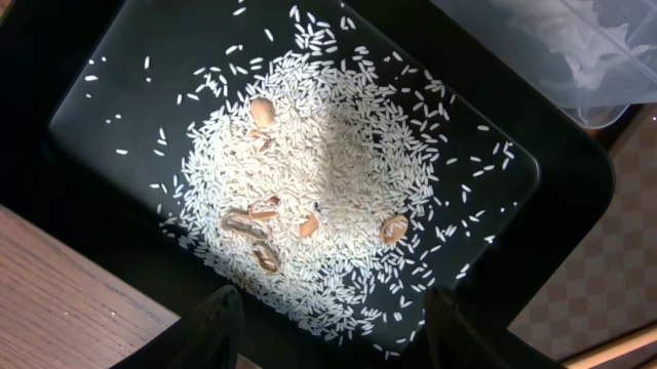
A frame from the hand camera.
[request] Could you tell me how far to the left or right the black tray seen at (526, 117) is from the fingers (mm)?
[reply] right by 101 mm
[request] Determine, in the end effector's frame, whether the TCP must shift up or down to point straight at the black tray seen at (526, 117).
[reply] up
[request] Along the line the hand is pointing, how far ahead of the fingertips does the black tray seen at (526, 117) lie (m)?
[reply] 0.099 m
